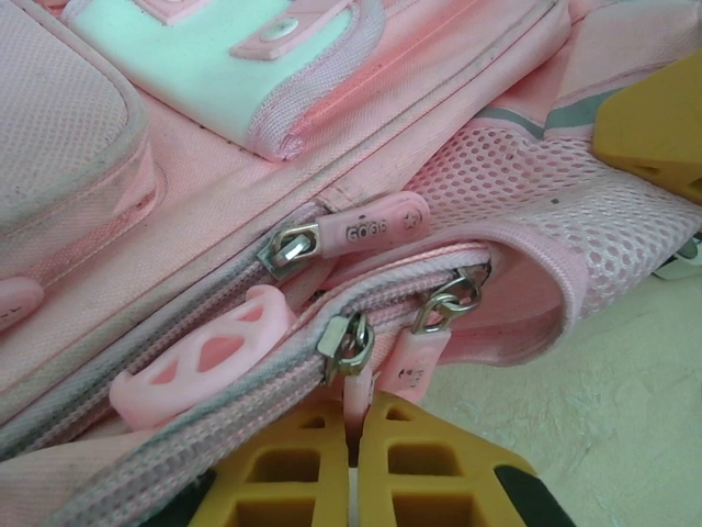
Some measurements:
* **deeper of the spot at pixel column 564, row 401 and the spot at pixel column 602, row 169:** The spot at pixel column 564, row 401.
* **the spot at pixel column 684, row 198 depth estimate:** 4 inches.
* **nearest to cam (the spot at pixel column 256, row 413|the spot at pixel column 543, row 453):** The spot at pixel column 256, row 413.
